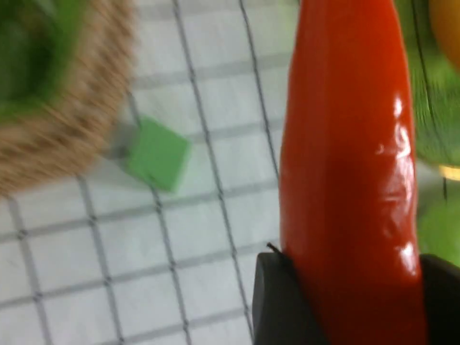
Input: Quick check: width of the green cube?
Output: Approx. 3.7 cm.
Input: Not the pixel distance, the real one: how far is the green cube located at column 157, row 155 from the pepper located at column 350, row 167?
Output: Approx. 19.9 cm.
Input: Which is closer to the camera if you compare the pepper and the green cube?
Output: The pepper.
